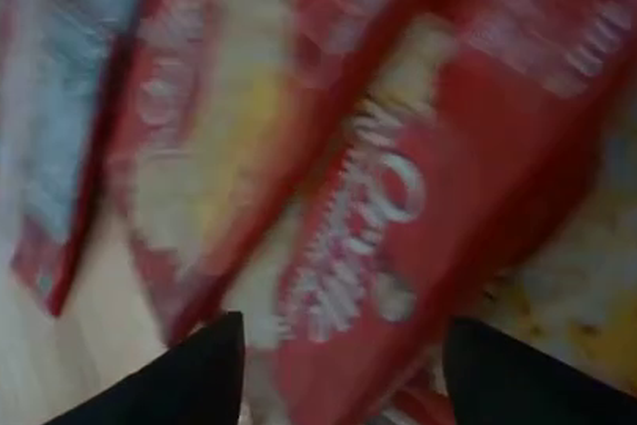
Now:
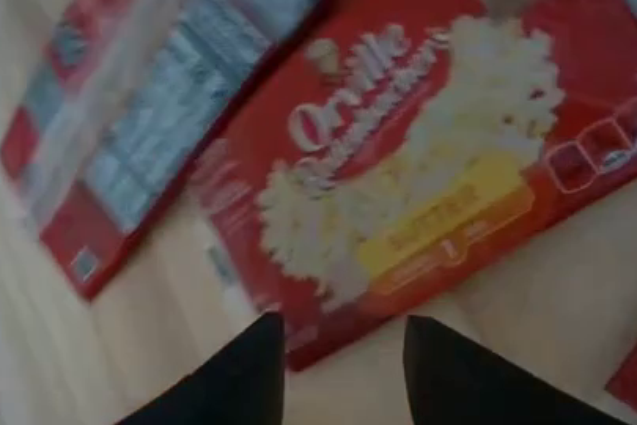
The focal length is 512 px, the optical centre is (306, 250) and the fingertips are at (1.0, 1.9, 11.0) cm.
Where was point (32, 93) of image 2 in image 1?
out of view
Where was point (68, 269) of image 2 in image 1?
[35, 288]
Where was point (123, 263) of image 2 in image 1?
[73, 277]
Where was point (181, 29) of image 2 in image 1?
[46, 49]
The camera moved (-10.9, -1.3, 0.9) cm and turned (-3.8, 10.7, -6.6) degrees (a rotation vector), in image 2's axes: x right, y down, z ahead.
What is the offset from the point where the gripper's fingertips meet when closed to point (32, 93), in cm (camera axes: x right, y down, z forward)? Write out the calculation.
Match in image 1: out of view, so can't triangulate
Depth by eye ≈ 26.0 cm
Right of the camera ≈ -14.1 cm
Down from the camera ≈ -8.1 cm
From the fingertips = (right, down, depth) − fingertips = (-14.1, -8.1, 26.0) − (1.0, 1.9, 11.0) = (-15.1, -10.0, 15.0) cm
Would the fingertips close on that exact spot? no
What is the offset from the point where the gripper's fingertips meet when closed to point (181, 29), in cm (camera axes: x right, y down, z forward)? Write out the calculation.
Match in image 1: (46, 49)
Lens distortion: small
Corrected for the turn = (46, 49) rotated by (3.8, -10.7, 6.6) degrees = (-68, -59)
Disparity in x = -68 − 181 = -249 px
Pixels from centre = -68 − 306 = -374 px
Depth = (focal length × move right − pixels from centre × move ahead) / disparity = (512 × (-10.9) − (-374) × 0.9) / (-249) = (-5580.8 − (-336.6)) / (-249) = -5244.2 / (-249) = 21.1 cm
Right of the camera ≈ -5.2 cm
Down from the camera ≈ -9.2 cm
From the fingertips = (right, down, depth) − fingertips = (-5.2, -9.2, 21.1) − (1.0, 1.9, 11.0) = (-6.2, -11.1, 10.1) cm
Would the fingertips close on that exact spot? no
